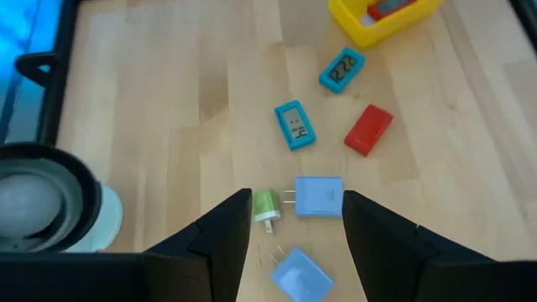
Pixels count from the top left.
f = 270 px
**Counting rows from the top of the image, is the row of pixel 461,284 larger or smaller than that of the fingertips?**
larger

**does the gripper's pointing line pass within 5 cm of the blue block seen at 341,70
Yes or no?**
no

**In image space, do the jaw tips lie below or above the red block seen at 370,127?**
below

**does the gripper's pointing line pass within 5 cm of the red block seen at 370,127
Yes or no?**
no

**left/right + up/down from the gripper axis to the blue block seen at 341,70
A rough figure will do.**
0.09 m right, 0.04 m up

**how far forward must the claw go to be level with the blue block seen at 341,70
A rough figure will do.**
approximately 0.30 m

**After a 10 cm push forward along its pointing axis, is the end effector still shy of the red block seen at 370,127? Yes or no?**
yes

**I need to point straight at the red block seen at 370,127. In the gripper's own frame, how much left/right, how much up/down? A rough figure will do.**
0.11 m right, 0.03 m down

